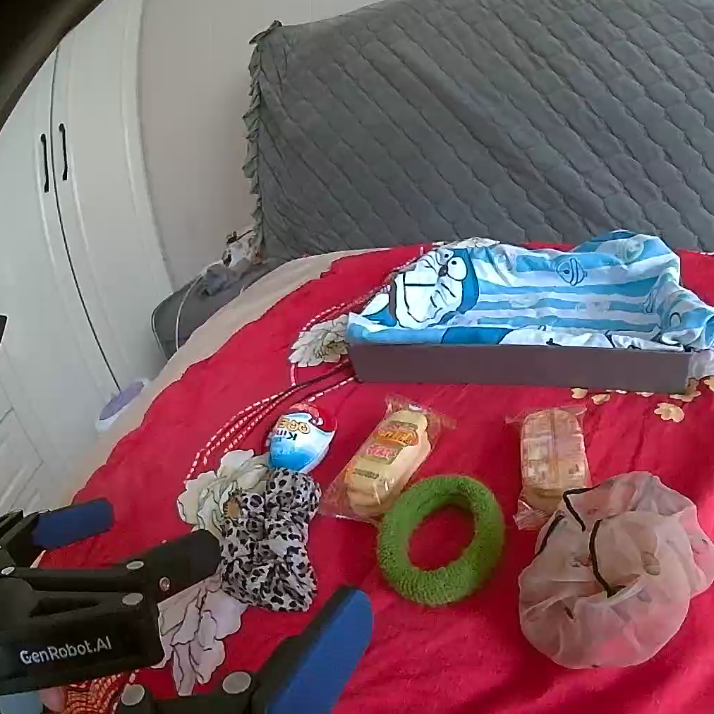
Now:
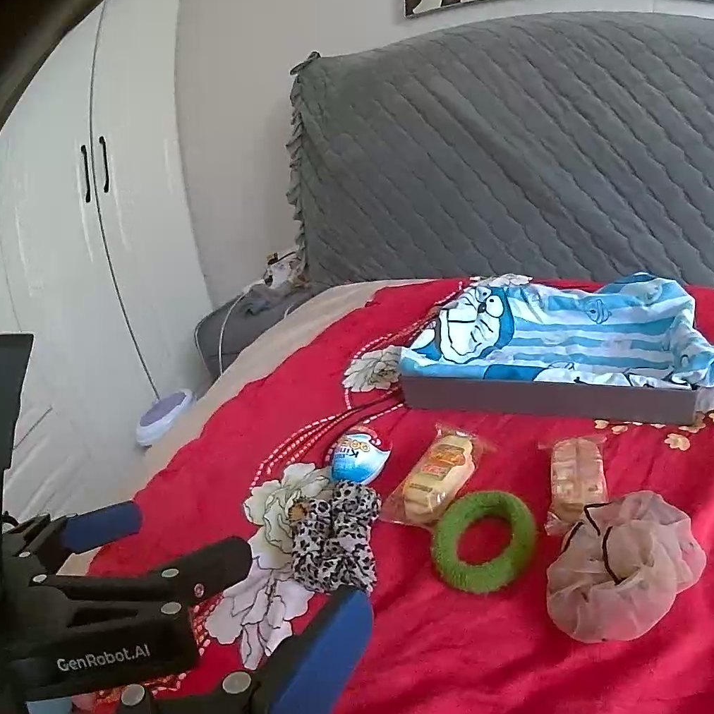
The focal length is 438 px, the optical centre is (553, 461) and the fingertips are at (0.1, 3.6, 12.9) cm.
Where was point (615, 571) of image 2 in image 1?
[607, 580]
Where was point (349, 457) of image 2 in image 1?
[287, 440]
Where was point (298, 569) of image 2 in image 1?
[226, 578]
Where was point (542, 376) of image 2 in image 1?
[509, 338]
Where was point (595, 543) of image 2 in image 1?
[579, 542]
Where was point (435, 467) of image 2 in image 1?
[383, 448]
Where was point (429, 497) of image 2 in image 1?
[375, 485]
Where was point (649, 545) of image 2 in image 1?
[652, 546]
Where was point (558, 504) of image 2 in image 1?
[530, 489]
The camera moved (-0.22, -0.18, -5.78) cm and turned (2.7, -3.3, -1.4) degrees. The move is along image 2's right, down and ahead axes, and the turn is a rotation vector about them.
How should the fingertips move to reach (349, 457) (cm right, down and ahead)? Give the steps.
In image 1: (287, 440)
Lens distortion: too large to triangulate
Depth ≈ 31.4 cm
Right of the camera ≈ -15.9 cm
Down from the camera ≈ -0.3 cm
From the fingertips = (right, down, depth) − fingertips = (-15.9, -0.3, 31.4) − (0.1, 3.6, 12.9) = (-16.0, -3.9, 18.5) cm
If I closed now, would that point be between the fingertips? no
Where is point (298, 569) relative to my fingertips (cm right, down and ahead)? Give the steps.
In image 1: (226, 578)
Lens distortion: too large to triangulate
Depth ≈ 25.2 cm
Right of the camera ≈ -17.3 cm
Down from the camera ≈ 7.3 cm
From the fingertips = (right, down, depth) − fingertips = (-17.3, 7.3, 25.2) − (0.1, 3.6, 12.9) = (-17.4, 3.7, 12.3) cm
If I closed now, would that point be between the fingertips? no
